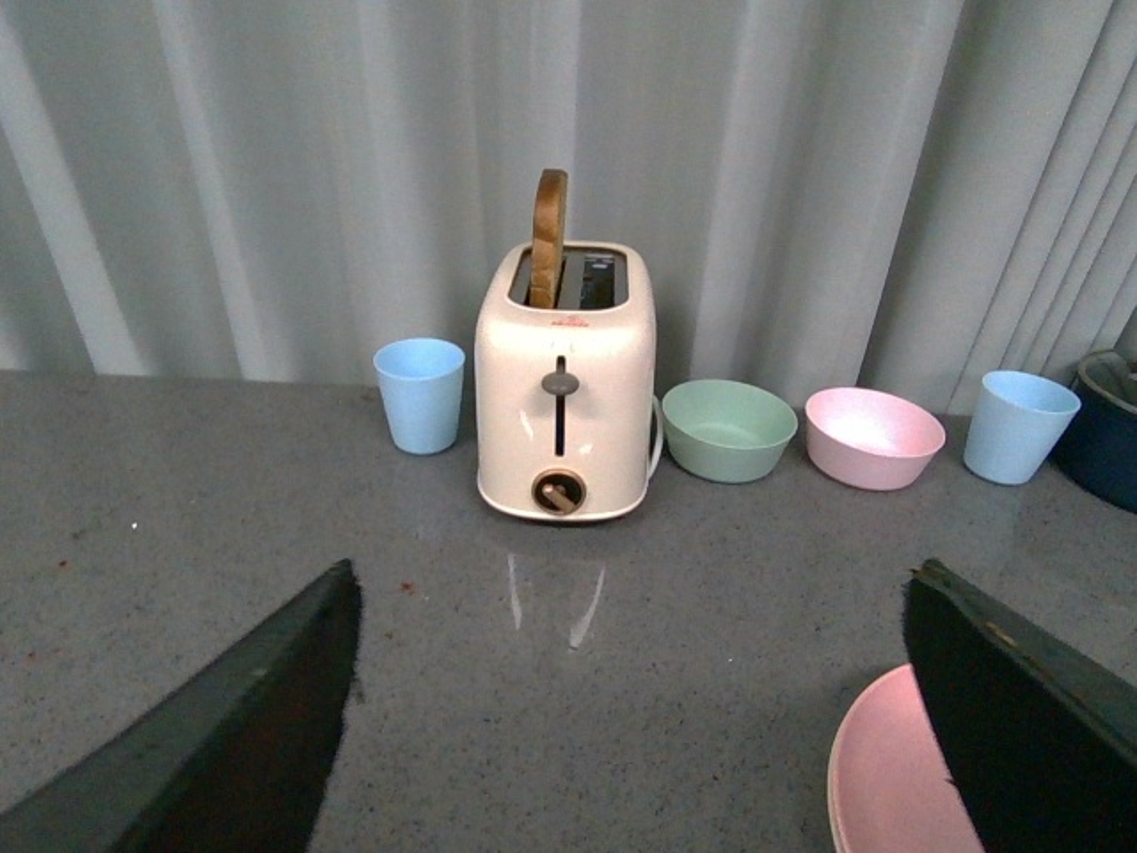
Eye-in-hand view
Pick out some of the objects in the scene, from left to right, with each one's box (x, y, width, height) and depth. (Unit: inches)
blue cup: [373, 338, 92, 117]; 23.2 in
cream toaster: [474, 171, 187, 351]; 18.4 in
brown bread slice: [528, 169, 40, 140]; 20.3 in
green bowl: [663, 380, 135, 103]; 27.0 in
pink bowl: [805, 387, 140, 103]; 26.6 in
blue cup: [965, 371, 115, 114]; 23.3 in
dark blue pot: [1052, 352, 85, 160]; 23.9 in

